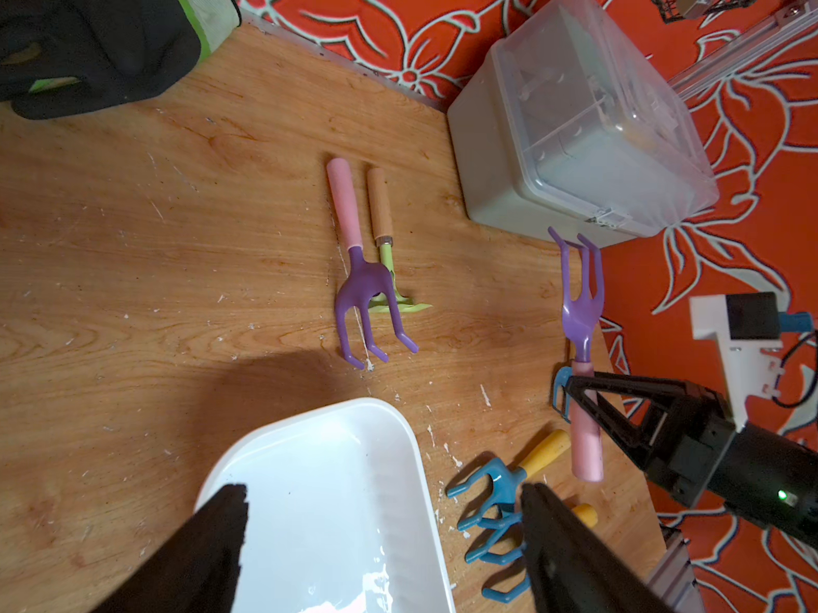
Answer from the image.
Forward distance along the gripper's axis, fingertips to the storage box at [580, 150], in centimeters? It's 36.3cm.
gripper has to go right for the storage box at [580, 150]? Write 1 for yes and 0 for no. 1
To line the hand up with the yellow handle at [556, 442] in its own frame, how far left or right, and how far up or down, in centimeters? Go 23.2cm to the right and 27.5cm down.
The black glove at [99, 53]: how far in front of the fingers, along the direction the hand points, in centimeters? Close to 25.8cm.
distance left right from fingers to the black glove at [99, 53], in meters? 0.216m to the left, more or less.
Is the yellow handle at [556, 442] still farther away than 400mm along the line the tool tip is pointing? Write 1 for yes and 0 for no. 0
